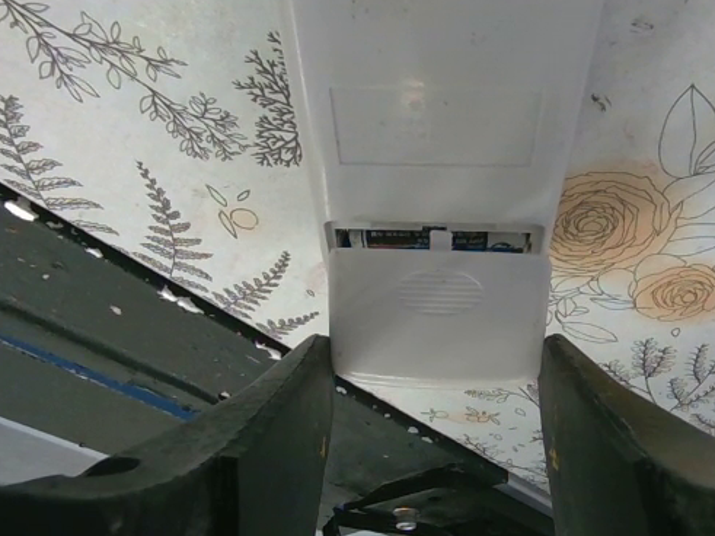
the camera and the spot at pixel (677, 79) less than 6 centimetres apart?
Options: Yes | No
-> No
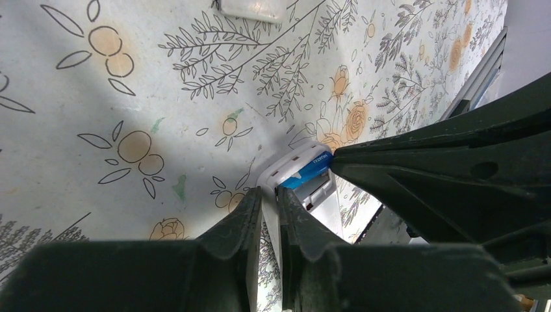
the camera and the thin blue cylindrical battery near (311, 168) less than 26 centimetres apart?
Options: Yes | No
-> Yes
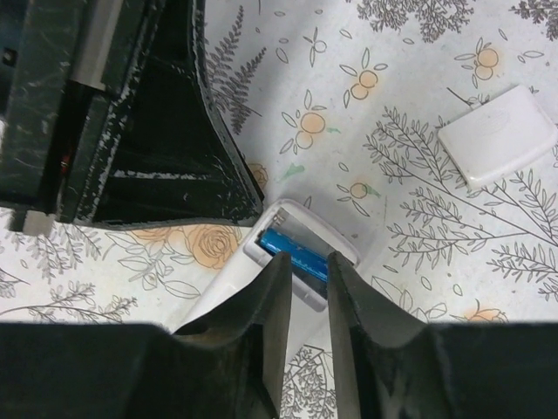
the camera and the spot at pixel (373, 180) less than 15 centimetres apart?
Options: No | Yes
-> No
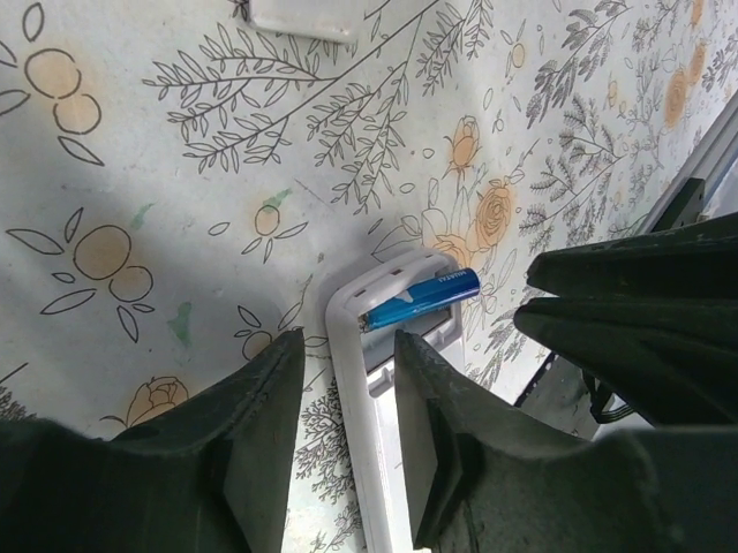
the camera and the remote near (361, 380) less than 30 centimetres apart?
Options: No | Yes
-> Yes
